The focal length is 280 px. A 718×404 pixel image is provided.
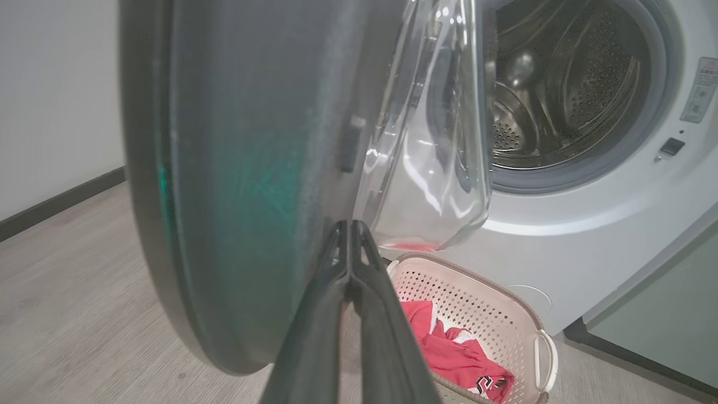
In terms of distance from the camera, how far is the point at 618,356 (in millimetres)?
636

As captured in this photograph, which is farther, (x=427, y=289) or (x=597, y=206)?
(x=427, y=289)

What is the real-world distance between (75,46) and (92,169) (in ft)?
1.022

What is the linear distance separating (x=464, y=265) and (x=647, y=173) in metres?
0.352

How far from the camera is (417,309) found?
60.1cm

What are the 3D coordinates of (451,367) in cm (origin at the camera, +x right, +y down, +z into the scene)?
(15.2, 27.5, 47.2)

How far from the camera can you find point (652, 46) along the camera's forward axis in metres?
0.333

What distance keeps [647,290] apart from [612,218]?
0.574 ft

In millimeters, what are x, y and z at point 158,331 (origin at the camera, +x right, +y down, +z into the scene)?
(-388, 251, 540)

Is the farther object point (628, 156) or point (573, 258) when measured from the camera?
point (573, 258)

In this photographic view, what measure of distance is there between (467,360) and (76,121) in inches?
39.17

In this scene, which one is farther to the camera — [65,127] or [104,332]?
[65,127]

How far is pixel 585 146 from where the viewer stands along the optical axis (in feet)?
1.479

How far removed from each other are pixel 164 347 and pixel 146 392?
0.246 feet

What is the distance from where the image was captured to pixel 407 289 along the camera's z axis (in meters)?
0.648

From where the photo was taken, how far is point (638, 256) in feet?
1.520

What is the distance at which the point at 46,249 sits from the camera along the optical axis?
61.5 centimetres

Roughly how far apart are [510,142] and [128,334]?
1.020 m

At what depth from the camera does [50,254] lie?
609 mm

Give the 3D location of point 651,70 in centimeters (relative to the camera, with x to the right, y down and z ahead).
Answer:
(38.2, -17.2, 34.7)

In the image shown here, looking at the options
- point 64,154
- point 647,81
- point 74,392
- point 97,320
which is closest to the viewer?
point 647,81

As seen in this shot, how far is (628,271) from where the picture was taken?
48.7 cm

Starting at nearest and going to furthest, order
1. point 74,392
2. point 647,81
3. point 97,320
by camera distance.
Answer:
point 647,81 → point 74,392 → point 97,320
